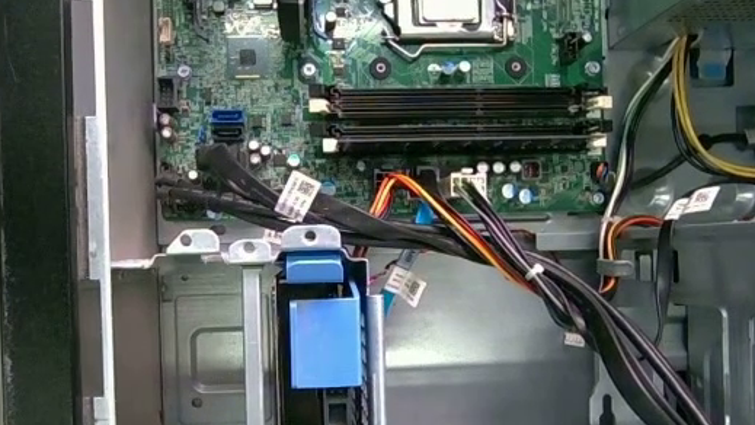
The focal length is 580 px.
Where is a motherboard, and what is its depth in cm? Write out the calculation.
Pixel: (349, 40)
Endpoints: (157, 56), (601, 56)
Apparent size = 601 - 157 = 444 px
Physical size ≈ 24.2 cm
Depth = focal length × physical size / apparent size = 580 × 24.2 / 444 = 31.6 cm
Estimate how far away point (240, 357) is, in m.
0.32
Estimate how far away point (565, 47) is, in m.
0.31
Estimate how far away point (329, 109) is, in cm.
29.6
